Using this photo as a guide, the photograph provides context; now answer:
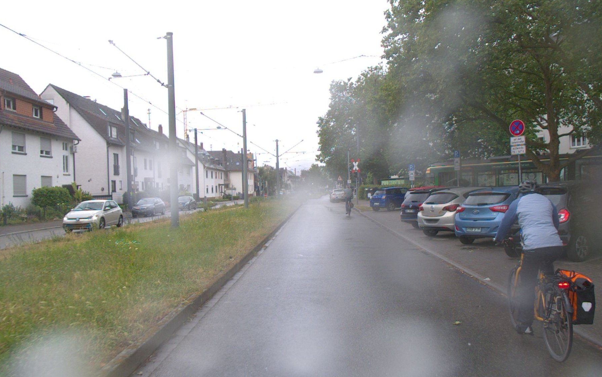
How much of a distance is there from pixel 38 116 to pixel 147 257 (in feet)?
127

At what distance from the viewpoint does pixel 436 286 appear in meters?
8.89

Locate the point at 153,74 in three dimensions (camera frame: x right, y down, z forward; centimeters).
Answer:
(-540, -395, 1973)

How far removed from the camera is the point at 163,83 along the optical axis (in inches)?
776

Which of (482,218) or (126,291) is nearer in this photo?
(126,291)

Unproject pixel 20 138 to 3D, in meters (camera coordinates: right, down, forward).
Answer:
(-20.33, -3.43, 39.06)

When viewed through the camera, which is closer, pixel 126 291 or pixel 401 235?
pixel 126 291

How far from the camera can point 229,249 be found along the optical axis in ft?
39.6

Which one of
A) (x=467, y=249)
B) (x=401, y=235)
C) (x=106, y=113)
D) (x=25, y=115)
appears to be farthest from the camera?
(x=106, y=113)

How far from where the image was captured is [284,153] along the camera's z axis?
206 ft

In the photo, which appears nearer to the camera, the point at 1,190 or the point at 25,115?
the point at 1,190

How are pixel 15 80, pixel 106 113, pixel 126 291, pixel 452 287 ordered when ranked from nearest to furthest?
pixel 126 291 < pixel 452 287 < pixel 15 80 < pixel 106 113

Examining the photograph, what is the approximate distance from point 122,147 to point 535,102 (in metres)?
42.1

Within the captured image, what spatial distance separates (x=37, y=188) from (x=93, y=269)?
36191 mm

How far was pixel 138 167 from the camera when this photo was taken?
6450 centimetres

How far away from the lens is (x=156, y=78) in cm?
1982

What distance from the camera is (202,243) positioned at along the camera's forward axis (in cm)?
1296

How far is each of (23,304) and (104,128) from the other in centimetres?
5318

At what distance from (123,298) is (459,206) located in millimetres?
10331

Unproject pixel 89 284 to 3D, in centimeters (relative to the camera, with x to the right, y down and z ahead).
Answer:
(-274, 119, 699)

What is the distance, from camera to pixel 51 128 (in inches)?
1721

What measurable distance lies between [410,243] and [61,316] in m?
11.7

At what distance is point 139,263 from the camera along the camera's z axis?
9659mm
